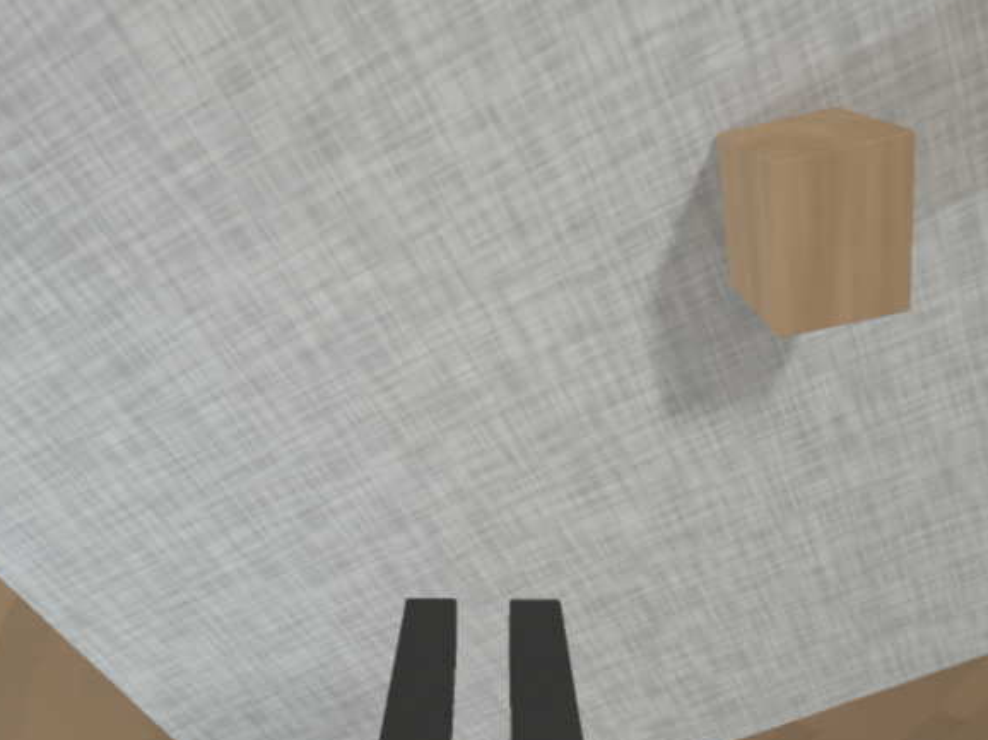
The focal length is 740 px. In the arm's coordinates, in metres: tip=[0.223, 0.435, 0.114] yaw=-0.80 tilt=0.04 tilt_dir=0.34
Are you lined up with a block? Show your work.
Block: at (819, 217)
Spot straight below the gripper: (480, 343)
Gap right in the image ≈ 0.076 m
Gap up in the image ≈ 0.051 m
Image right, in the arm's axes = (cos(yaw), sin(yaw)) = (cos(-0.80), sin(-0.80)) = (0.697, -0.717)
Image up, in the arm's axes = (-sin(yaw), cos(yaw)) = (0.717, 0.697)
Move = gap right × image right + gap up × image up = 0.076 × (0.697, -0.717) + 0.051 × (0.717, 0.697) = (0.090, -0.019) m
Target = tip + move = (0.223, 0.435) + (0.090, -0.019) = (0.313, 0.416) m
Distance to move = √(0.090² + (-0.019)²) = 0.092 m
Lined up (within 0.02 m)? 0.092 ≥ 0.02, so no
